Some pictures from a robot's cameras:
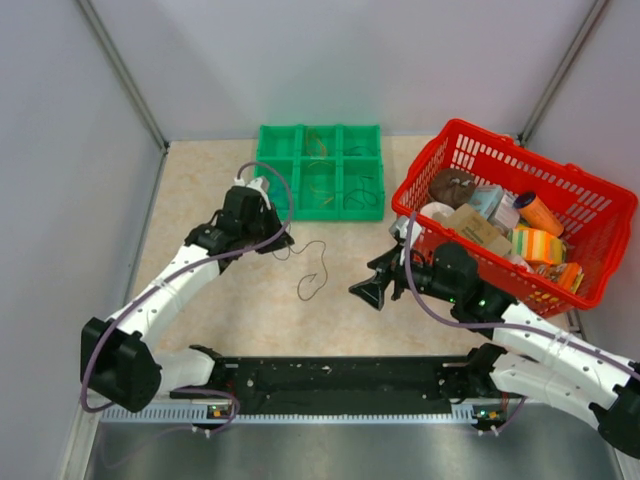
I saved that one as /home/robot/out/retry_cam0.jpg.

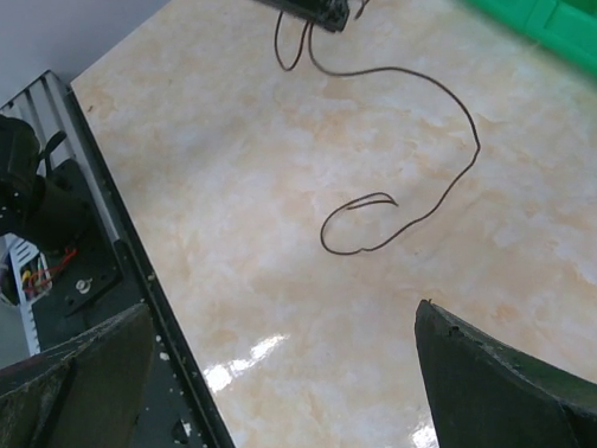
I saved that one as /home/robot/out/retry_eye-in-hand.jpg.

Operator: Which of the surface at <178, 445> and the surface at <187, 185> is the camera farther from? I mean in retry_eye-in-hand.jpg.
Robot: The surface at <187, 185> is the more distant one.
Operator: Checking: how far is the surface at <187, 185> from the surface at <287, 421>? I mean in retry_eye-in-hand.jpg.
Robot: Estimated: 25.2 cm.
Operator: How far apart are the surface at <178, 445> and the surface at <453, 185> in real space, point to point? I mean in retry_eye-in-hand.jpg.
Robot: Close to 28.9 cm.
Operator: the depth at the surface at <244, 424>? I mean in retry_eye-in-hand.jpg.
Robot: I'd estimate 33.3 cm.
